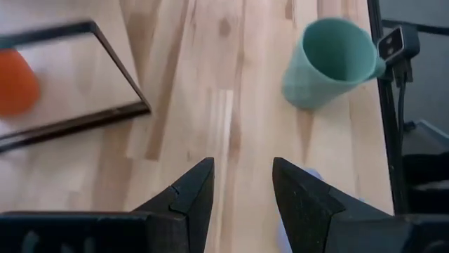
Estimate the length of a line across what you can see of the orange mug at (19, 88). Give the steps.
True size ≈ 6.4 cm
Endpoints: (19, 53), (19, 113)
Size in the image = 113 - 53 = 60 px
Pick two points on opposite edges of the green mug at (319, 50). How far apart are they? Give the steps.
True size ≈ 8.8 cm
Endpoints: (307, 26), (341, 93)
Size in the image = sqrt((341 - 307)^2 + (93 - 26)^2) = 75 px
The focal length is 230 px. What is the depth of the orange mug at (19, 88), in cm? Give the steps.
Depth = focal length * true size / size in the image = 230 * 6.4 / 60 = 24.5 cm
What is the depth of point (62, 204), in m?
0.271
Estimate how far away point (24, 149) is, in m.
0.286
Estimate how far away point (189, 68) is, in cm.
34.0
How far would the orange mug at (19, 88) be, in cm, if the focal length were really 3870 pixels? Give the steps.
Depth = focal length * true size / size in the image = 3870 * 6.4 / 60 = 412.8 cm
